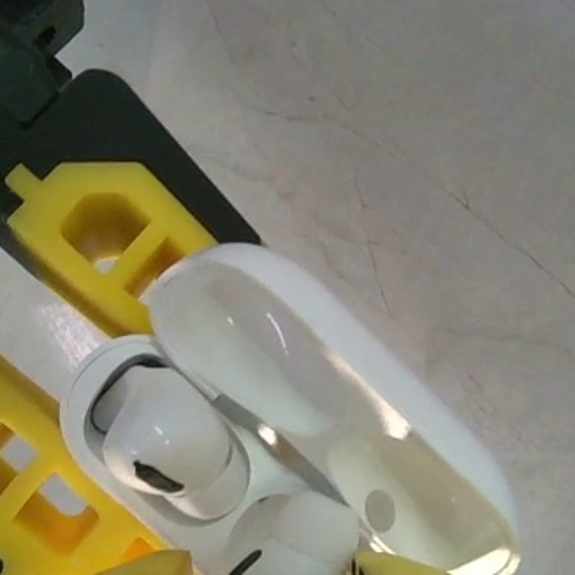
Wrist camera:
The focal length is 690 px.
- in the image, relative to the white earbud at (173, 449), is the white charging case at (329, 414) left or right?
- Right.
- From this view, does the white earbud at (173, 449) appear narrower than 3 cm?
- Yes.
